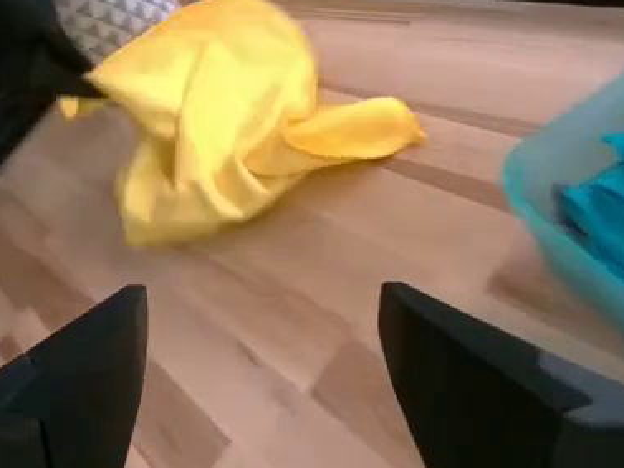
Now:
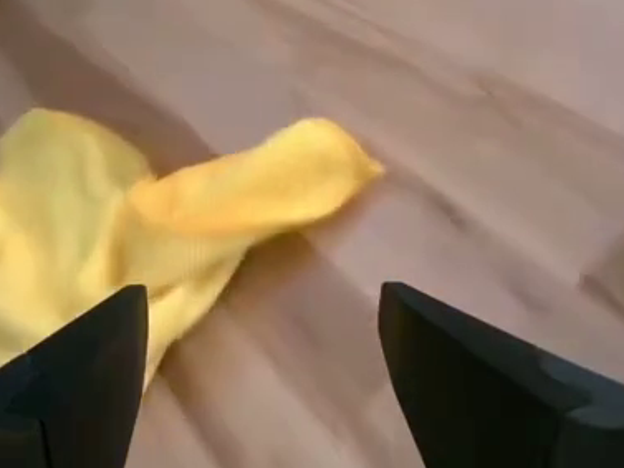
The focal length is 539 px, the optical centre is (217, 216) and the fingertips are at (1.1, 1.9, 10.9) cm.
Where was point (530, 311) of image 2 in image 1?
[286, 410]
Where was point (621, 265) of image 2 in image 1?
[327, 380]
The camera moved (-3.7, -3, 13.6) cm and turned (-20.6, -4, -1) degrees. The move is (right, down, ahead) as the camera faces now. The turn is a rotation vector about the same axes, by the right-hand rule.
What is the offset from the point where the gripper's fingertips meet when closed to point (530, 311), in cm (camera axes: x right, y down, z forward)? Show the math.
Match in image 1: (286, 410)
Lens distortion: small
With the camera's turn undone = (286, 410) rotated by (20.6, 4, 1) degrees = (318, 211)
Shift in x = 318 − 530 = -212 px
Pixels from centre = 318 − 217 = 101 px
Depth = (focal length × move right − pixels from centre × move ahead) / shift = (539 × (-3.7) − 101 × 13.6) / (-212) = (-1994.3 − 1373.6) / (-212) = -3367.9 / (-212) = 15.9 cm
Right of the camera = (x − centre x) × depth / focal length = (530 − 217) × 15.9 / 539 = 9.2 cm
Down from the camera = (y − centre y) × depth / focal length = (311 − 216) × 15.9 / 539 = 2.8 cm
From the fingertips = (right, down, depth) − fingertips = (9.2, 2.8, 15.9) − (1.1, 1.9, 10.9) = (8.1, 0.9, 5.0) cm
Between the fingers? no
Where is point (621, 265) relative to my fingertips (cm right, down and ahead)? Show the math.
Match in image 1: (327, 380)
Lens distortion: small
With the camera's turn undone = (327, 380) rotated by (20.6, 4, 1) degrees = (360, 184)
Shift in x = 360 − 621 = -261 px
Pixels from centre = 360 − 217 = 143 px
Depth = (focal length × move right − pixels from centre × move ahead) / shift = (539 × (-3.7) − 143 × 13.6) / (-261) = (-1994.3 − 1944.8) / (-261) = -3939.1 / (-261) = 15.1 cm
Right of the camera ≈ 11.5 cm
Down from the camera ≈ 1.4 cm
From the fingertips = (right, down, depth) − fingertips = (11.5, 1.4, 15.1) − (1.1, 1.9, 10.9) = (10.4, -0.5, 4.2) cm
Between the fingers? no
